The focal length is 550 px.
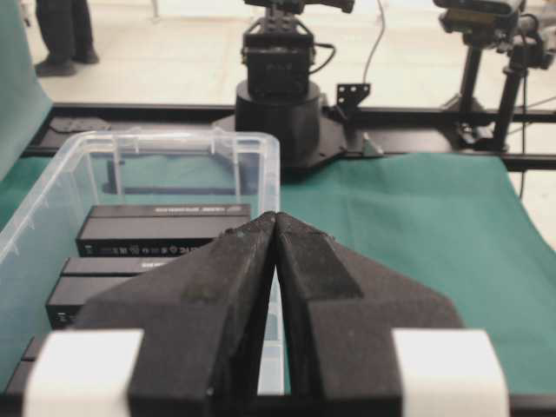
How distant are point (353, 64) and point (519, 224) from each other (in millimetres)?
2601

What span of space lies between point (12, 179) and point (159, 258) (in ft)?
1.363

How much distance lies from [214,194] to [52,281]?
17.0 cm

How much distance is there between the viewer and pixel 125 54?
318.7 centimetres

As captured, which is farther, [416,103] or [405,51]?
[405,51]

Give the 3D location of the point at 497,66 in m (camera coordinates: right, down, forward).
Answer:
(1.248, -0.752, 2.999)

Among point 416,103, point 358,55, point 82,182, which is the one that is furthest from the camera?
point 358,55

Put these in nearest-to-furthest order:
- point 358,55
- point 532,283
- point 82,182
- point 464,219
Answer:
point 82,182, point 532,283, point 464,219, point 358,55

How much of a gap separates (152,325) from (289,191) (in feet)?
2.165

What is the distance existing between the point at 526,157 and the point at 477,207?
0.518 feet

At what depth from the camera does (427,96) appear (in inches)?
108.24

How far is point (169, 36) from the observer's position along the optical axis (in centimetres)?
351.6

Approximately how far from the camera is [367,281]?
0.283ft

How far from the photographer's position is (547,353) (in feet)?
1.626

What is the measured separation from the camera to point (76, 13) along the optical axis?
2894 mm

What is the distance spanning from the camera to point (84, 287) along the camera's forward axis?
1.330ft

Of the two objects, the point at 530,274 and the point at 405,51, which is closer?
the point at 530,274

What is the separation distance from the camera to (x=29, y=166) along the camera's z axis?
0.774 metres

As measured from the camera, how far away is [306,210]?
2.269 feet

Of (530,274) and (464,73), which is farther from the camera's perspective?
(464,73)

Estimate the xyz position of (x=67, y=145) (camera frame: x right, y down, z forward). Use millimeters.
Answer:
(-177, -52, 487)

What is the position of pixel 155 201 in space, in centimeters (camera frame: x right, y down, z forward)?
(-11.0, -0.3, 53.6)

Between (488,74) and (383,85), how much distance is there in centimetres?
55.2
